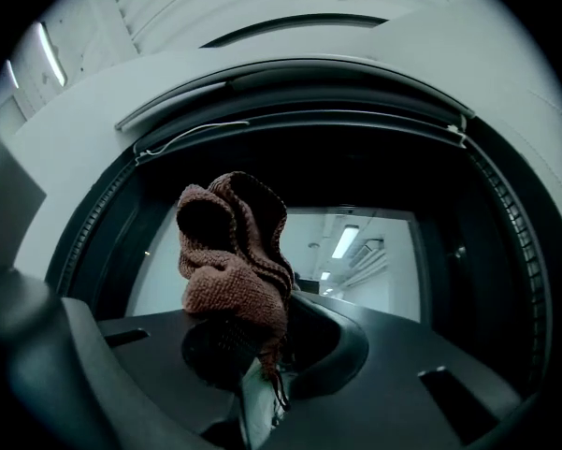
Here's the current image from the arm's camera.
spatial distance pixel 213,108 to the cloth at pixel 234,259 - 0.258 m.
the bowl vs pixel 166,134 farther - No bowl in this image.
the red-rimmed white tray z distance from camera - No red-rimmed white tray in view.
